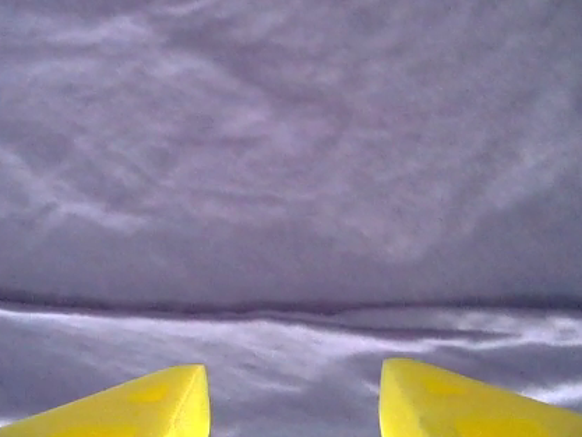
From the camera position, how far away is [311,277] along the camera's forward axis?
22.6 cm

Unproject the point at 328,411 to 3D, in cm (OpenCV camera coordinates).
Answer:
(1.6, 8.3, 24.2)

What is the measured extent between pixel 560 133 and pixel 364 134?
2.58 inches

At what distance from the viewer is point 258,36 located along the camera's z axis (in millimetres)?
200

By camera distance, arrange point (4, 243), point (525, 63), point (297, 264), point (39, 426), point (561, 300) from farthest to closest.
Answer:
point (4, 243)
point (297, 264)
point (561, 300)
point (525, 63)
point (39, 426)

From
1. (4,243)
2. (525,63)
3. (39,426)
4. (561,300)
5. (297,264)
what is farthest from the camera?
(4,243)

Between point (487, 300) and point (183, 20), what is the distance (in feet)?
0.520

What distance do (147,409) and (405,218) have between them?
14.5 centimetres

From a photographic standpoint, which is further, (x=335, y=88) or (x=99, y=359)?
(x=99, y=359)

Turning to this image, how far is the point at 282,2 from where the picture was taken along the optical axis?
0.193m

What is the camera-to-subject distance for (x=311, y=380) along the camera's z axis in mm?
241

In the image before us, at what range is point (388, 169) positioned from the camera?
0.659 ft

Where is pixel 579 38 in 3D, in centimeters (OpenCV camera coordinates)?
(9.1, -5.7, 16.7)

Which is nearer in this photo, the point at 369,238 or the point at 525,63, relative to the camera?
the point at 525,63

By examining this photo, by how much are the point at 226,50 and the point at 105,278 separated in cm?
12.7

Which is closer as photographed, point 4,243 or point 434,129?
point 434,129

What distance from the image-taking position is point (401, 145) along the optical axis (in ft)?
0.644

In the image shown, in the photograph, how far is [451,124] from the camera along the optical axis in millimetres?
188

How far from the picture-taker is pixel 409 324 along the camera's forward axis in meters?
0.216

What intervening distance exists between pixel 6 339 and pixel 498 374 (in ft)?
0.822

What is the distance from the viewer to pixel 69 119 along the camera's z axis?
241 millimetres

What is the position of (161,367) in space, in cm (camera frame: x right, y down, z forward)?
(-6.3, 7.2, 26.9)

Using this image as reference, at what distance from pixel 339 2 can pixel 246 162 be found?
0.072 m
